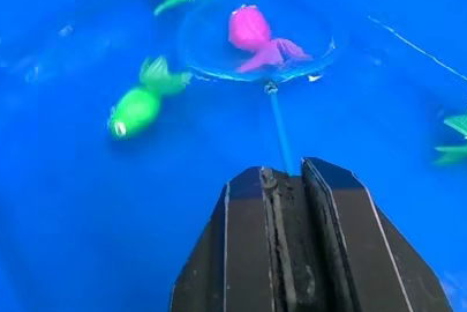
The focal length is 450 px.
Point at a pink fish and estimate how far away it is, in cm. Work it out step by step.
Position in the image: (250, 34)
Opposite edges: (260, 12), (273, 65)
Span in the image = sqrt((273 - 260)^2 + (65 - 12)^2) = 55 px
True span ≈ 2.3 cm
Distance from the camera = focal length * true span / span in the image = 450 * 2.3 / 55 = 18.8 cm
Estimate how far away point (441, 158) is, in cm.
15.8
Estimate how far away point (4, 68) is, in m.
0.202
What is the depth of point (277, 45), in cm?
18.6
